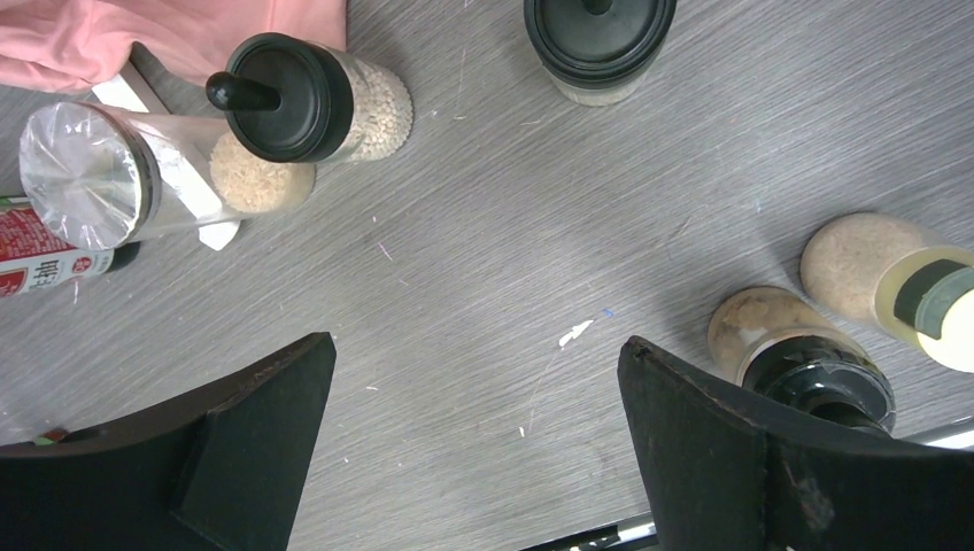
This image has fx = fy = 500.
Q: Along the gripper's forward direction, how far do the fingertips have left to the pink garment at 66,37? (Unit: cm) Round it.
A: around 22 centimeters
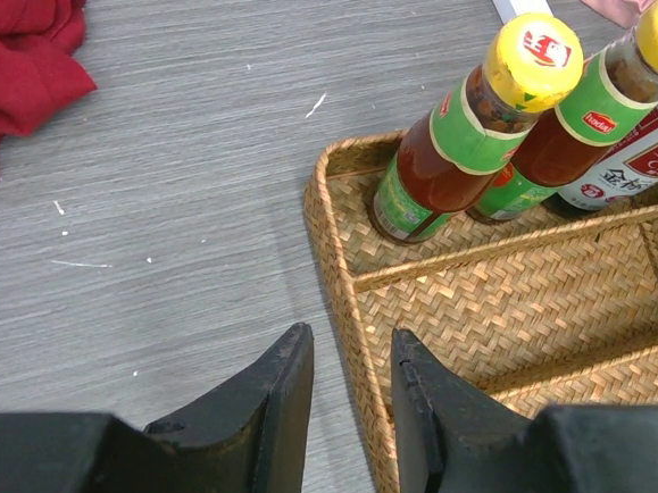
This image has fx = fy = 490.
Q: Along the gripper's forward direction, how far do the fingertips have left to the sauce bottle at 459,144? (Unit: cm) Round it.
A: around 10 centimeters
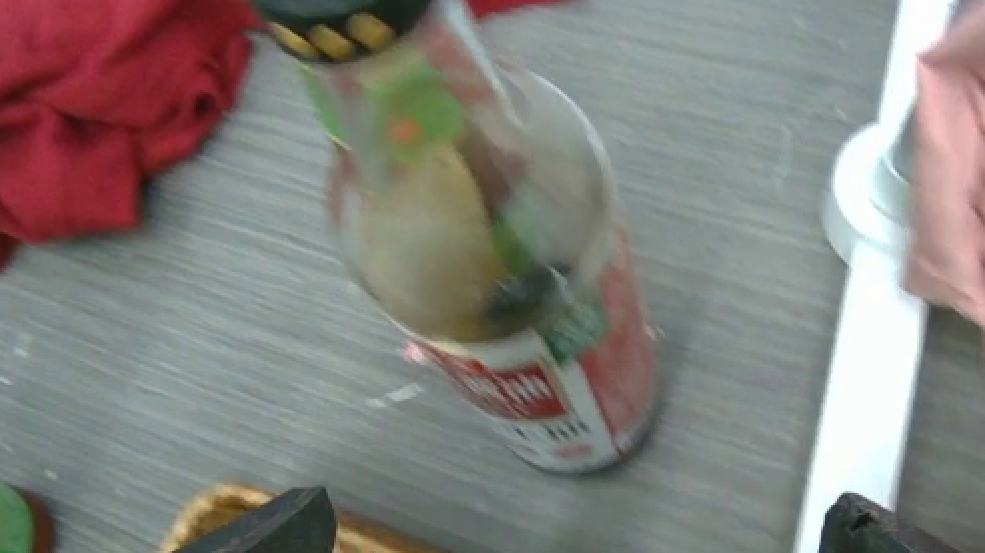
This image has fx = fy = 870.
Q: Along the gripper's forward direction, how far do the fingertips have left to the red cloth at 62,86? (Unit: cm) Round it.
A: around 27 centimeters
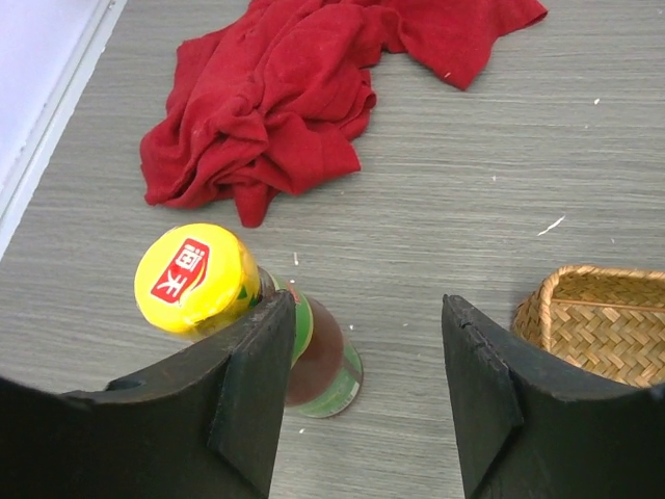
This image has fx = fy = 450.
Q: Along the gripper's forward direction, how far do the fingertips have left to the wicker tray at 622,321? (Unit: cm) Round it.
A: around 7 centimeters
